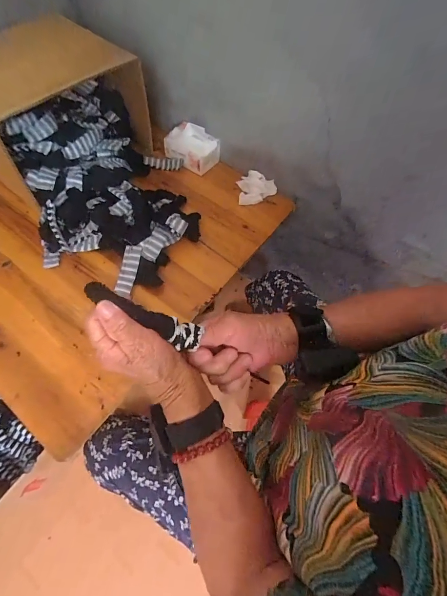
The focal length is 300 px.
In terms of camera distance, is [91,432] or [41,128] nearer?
[91,432]

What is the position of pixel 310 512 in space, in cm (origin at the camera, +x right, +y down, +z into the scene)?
(6.3, 15.6, 23.3)

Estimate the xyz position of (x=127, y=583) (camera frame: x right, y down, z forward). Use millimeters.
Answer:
(-246, 718, 799)

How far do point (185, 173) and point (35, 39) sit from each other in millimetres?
461

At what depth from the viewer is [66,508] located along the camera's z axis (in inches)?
33.24

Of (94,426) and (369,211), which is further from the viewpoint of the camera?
(369,211)

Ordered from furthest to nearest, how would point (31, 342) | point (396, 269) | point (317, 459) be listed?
point (396, 269)
point (31, 342)
point (317, 459)

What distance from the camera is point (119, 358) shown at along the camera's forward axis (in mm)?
277

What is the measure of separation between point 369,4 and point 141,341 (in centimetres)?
50.9

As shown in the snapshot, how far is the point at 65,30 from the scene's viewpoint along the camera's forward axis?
64.6 cm

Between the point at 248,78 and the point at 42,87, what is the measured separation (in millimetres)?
596

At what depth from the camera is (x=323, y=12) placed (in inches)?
15.02

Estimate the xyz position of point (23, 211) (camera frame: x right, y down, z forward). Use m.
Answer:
(-0.493, -0.215, 0.716)

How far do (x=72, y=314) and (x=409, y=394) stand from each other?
57.3 cm

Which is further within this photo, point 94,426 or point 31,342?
point 31,342

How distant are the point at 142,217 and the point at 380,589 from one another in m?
0.660

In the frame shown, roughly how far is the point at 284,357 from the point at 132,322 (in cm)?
18.1

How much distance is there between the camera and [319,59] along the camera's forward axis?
0.466 m

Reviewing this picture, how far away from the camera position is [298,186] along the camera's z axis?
729 mm

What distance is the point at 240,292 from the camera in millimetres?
1167

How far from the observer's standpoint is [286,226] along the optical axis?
84.8cm

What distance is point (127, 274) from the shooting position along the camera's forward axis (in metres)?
0.624

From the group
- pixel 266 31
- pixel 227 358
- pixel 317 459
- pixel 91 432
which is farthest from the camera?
pixel 91 432
